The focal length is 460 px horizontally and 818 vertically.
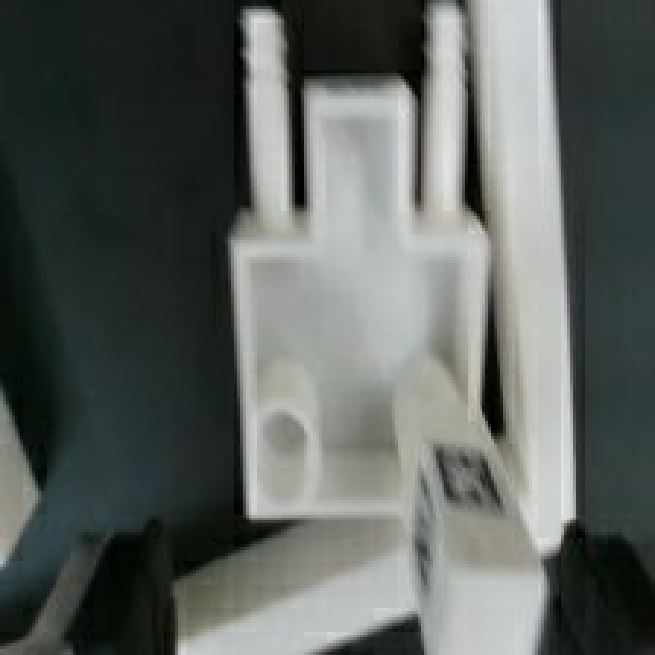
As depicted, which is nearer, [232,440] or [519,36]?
[519,36]

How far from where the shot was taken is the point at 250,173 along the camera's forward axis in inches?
8.01

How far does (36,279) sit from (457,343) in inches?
7.58

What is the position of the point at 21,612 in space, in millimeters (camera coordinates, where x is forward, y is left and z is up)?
(245, 165, -87)

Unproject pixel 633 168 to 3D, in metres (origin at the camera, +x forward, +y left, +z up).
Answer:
(0.209, -0.136, 0.039)

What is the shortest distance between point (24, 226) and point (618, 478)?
0.30 m

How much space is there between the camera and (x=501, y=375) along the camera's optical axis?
0.22 meters

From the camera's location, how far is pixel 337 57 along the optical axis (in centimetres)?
19.4

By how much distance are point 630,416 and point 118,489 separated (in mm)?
259

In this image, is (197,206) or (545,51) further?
(197,206)

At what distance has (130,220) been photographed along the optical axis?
0.21 meters

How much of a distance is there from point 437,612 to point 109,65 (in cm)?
17.5

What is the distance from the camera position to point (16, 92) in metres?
0.19

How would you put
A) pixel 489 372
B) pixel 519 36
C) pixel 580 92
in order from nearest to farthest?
pixel 519 36 → pixel 580 92 → pixel 489 372

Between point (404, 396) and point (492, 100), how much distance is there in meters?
0.08

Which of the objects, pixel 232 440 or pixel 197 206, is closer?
pixel 197 206

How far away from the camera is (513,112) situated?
0.17m

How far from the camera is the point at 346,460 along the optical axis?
22.5 cm

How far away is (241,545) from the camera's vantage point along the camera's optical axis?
24.2 cm

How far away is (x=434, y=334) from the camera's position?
220 mm

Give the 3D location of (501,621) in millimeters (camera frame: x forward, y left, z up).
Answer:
(141, -52, -51)

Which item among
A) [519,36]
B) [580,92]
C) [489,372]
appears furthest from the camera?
[489,372]
